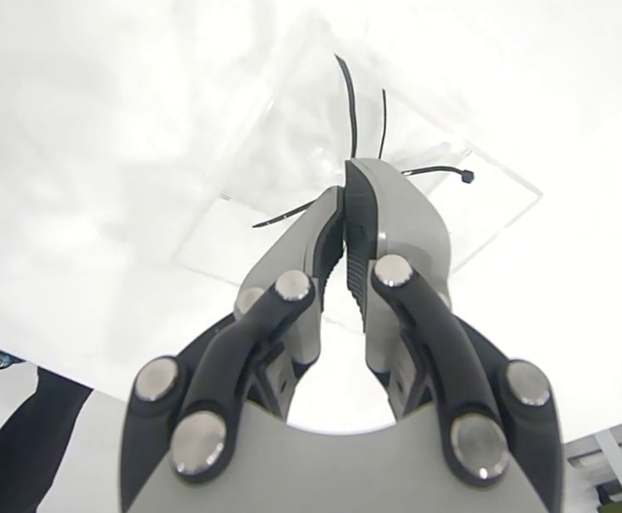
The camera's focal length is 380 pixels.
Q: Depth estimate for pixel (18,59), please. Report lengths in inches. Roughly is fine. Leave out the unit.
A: 5
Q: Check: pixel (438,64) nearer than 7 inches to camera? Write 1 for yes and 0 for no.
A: 1
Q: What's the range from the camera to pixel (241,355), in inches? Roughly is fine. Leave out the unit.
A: 3
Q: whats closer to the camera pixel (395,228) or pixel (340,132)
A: pixel (395,228)
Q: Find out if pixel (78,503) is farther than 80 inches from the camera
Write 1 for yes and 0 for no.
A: 1
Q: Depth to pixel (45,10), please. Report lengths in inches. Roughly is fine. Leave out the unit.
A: 5
